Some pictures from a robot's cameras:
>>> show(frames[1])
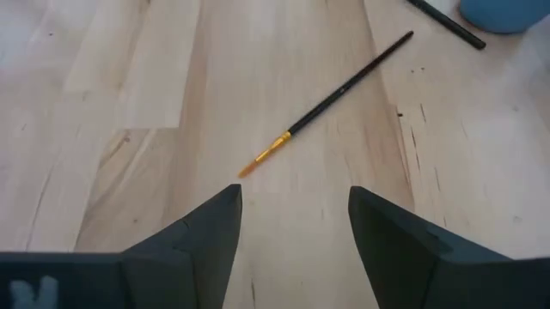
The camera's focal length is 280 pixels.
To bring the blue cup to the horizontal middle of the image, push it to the left.
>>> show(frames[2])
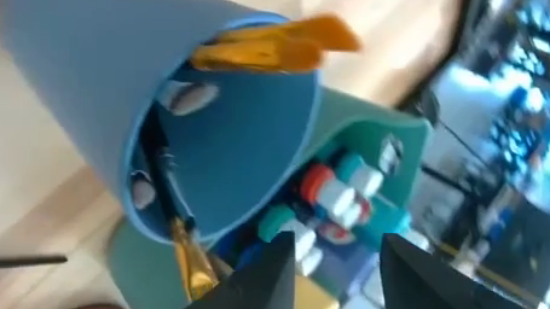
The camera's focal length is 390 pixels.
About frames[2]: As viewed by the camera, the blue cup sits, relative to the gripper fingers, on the left.
